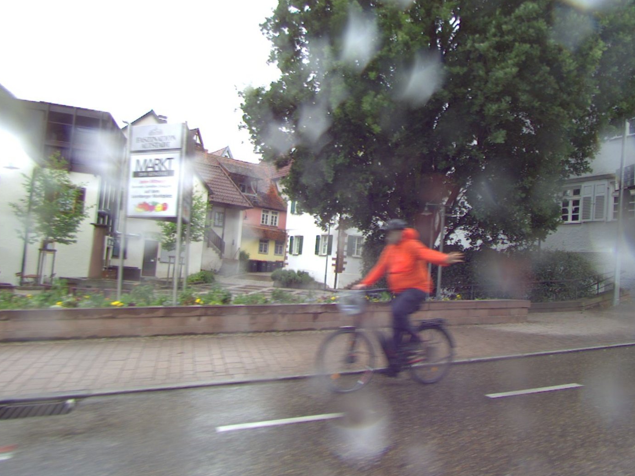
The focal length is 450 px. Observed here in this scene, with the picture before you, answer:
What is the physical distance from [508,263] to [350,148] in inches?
229

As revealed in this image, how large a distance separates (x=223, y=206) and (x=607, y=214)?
86.9ft

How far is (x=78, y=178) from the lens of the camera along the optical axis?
75.1ft

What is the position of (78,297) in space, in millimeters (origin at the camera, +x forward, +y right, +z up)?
(9056, -4775, -1142)

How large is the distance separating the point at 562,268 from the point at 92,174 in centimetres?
2144

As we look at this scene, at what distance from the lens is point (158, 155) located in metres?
8.89

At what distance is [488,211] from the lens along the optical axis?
11.1 meters

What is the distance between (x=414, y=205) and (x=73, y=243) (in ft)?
57.5

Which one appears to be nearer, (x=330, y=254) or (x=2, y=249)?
(x=2, y=249)

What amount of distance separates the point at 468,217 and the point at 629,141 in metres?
7.09

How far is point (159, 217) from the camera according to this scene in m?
9.66

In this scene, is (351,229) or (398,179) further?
(351,229)

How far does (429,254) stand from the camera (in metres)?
5.39

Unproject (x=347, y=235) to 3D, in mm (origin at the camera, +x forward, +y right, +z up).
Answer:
(29172, 1969, 173)

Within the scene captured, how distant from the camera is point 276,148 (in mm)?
14588

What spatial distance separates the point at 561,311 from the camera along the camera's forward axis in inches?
474

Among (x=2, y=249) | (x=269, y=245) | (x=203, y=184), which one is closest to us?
(x=2, y=249)

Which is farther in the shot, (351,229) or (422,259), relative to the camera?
(351,229)

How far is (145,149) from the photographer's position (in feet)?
29.6

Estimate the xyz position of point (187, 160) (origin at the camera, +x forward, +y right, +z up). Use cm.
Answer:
(993, -285, 162)

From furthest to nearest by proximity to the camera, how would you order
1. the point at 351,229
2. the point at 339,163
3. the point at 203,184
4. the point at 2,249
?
the point at 203,184
the point at 351,229
the point at 2,249
the point at 339,163

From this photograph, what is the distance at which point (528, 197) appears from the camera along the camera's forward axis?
38.7 ft

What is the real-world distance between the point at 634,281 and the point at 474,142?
8932 millimetres
